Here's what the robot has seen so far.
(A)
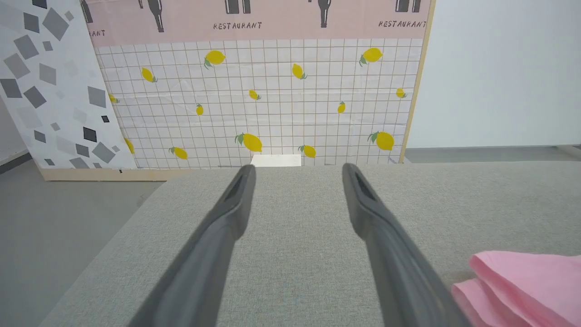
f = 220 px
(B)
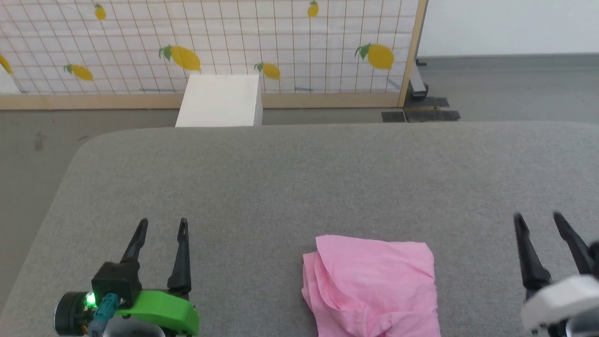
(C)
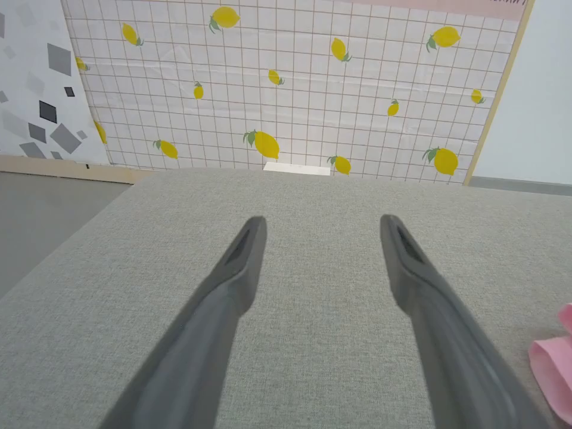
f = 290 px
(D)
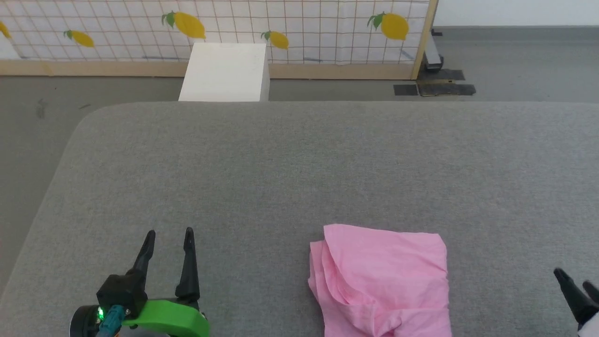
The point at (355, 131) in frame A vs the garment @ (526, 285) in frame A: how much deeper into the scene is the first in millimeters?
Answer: about 706 mm
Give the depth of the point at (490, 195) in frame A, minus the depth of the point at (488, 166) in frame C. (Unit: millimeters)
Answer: -596 mm
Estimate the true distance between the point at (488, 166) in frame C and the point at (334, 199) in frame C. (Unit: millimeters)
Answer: about 882 mm
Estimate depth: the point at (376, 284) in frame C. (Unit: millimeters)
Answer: about 252 mm
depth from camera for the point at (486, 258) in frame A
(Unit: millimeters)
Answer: about 200 mm
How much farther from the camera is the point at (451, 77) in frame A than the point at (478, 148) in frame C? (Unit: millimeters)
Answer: 136 mm
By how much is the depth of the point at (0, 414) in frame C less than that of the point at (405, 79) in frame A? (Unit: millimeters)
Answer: 597 mm
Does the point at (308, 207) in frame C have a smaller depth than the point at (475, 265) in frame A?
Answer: no
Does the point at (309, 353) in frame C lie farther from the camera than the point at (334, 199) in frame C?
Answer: no
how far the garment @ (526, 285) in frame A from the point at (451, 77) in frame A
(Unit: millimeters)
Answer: about 991 mm
